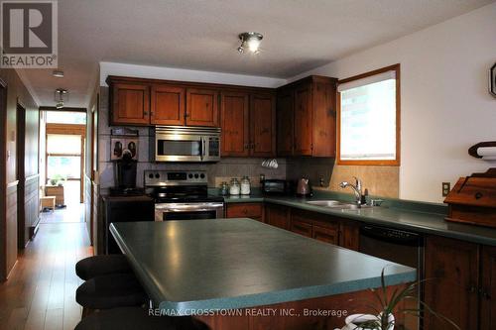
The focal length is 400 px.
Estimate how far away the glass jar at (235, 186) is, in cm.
487.1
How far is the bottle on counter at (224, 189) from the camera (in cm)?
497.3
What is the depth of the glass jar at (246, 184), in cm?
491.0
